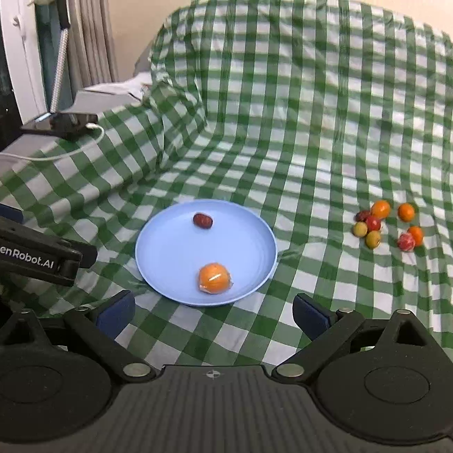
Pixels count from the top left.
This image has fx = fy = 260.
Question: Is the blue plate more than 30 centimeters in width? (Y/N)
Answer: N

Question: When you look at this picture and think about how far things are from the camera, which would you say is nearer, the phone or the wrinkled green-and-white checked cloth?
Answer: the phone

